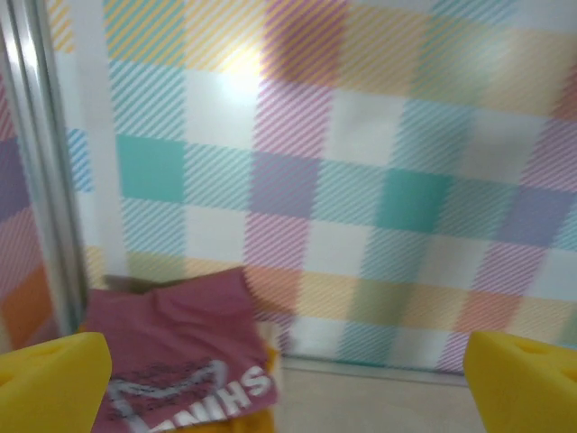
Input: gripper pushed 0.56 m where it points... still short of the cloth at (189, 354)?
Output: No.
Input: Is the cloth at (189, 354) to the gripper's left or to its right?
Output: Easy: left.
